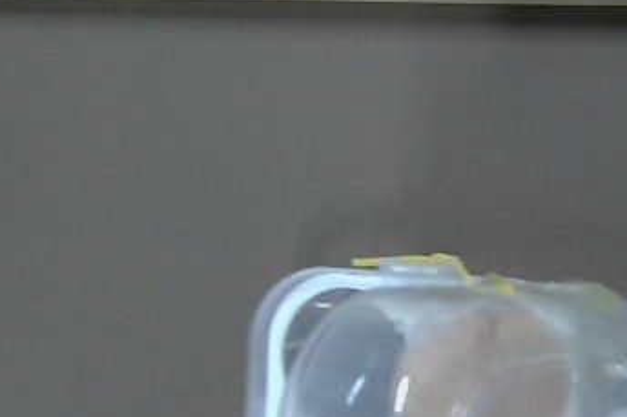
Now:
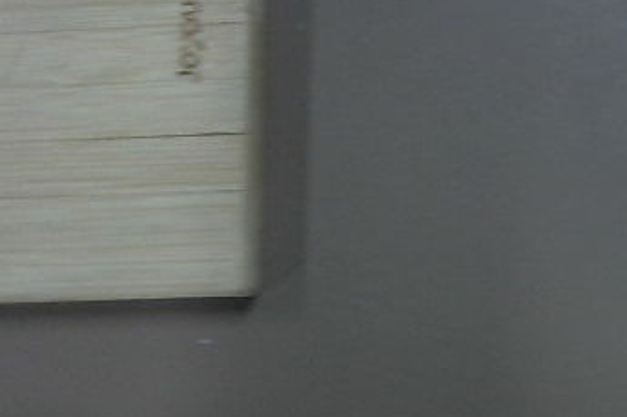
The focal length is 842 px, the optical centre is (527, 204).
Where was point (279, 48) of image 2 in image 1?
out of view
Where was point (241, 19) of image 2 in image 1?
out of view
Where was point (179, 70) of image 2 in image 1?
out of view
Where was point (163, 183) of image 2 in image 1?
out of view
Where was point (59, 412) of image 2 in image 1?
[491, 143]
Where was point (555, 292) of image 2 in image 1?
out of view
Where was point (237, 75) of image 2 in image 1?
out of view
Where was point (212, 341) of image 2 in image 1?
out of view
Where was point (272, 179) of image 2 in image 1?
out of view
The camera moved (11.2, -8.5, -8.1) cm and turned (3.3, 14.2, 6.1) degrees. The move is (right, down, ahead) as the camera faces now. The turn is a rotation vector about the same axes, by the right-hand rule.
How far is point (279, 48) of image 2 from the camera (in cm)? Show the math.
Match in image 1: out of view, so can't triangulate
Estimated depth ≈ 35.4 cm
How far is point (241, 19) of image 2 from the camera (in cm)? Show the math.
Match in image 1: out of view, so can't triangulate
Estimated depth ≈ 33.8 cm
